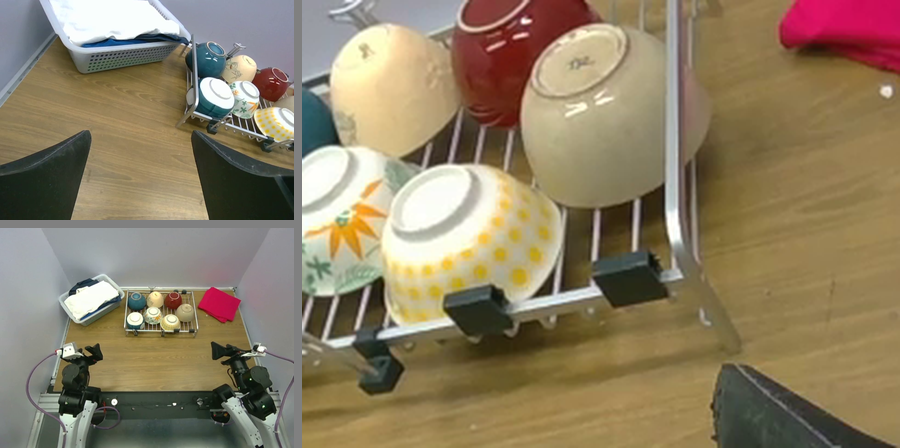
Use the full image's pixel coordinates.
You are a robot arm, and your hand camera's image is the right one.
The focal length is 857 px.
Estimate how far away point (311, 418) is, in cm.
58.1
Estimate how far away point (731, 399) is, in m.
0.138
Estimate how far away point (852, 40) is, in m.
0.525
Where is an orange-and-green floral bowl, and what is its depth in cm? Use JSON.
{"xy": [340, 200], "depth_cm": 55.3}
